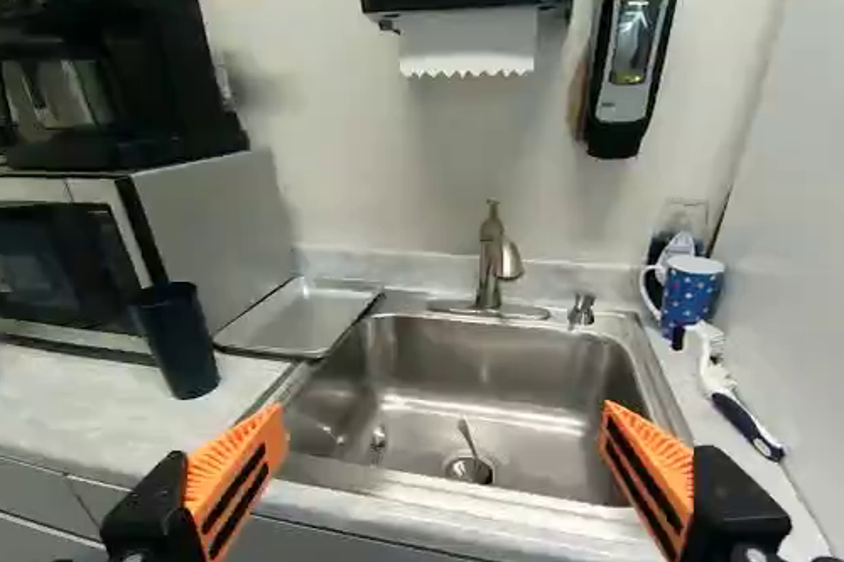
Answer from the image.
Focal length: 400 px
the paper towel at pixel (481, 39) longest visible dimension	19.8 centimetres
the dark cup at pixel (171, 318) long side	17.9 centimetres
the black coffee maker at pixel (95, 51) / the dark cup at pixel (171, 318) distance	44.9 centimetres
